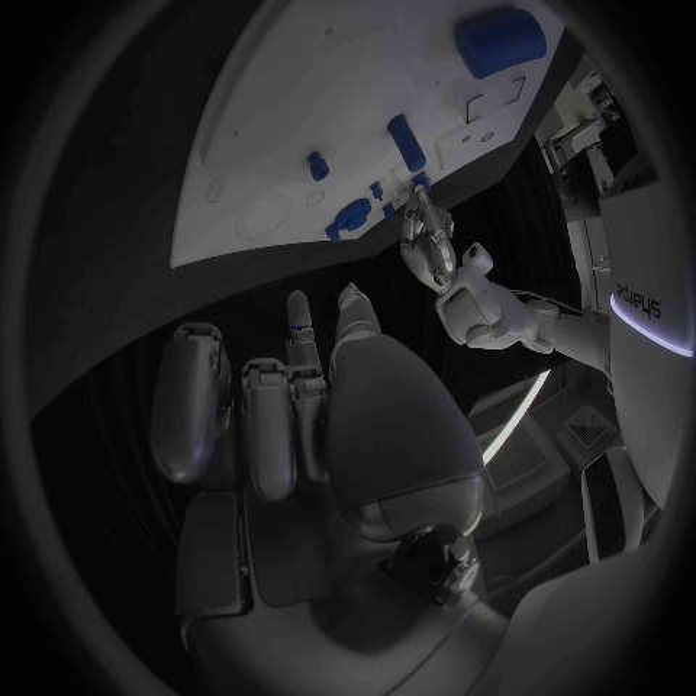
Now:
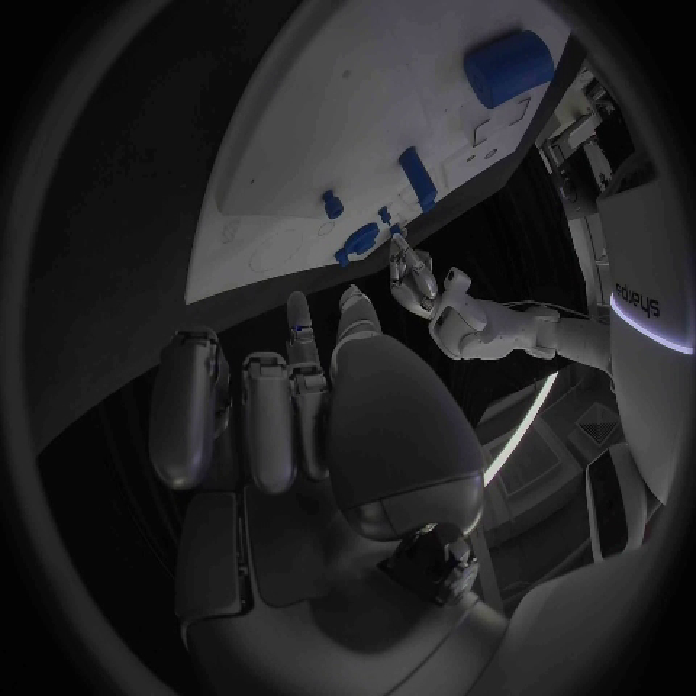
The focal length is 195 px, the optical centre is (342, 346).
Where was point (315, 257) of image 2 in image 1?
[304, 230]
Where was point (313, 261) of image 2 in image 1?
[303, 234]
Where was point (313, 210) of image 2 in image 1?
[300, 172]
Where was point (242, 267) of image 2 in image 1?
[229, 232]
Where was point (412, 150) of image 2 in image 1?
[402, 117]
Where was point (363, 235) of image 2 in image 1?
[354, 210]
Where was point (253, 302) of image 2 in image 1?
[241, 274]
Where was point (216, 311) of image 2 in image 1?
[203, 279]
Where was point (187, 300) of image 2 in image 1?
[173, 264]
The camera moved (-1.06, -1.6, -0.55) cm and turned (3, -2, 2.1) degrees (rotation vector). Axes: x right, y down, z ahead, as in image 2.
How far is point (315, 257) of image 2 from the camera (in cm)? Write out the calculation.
In image 1: (304, 230)
Lens distortion: too large to triangulate
Depth by eye ≈ 30.0 cm
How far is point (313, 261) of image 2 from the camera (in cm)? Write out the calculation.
In image 1: (303, 234)
Lens distortion: too large to triangulate
Depth by eye ≈ 31.4 cm
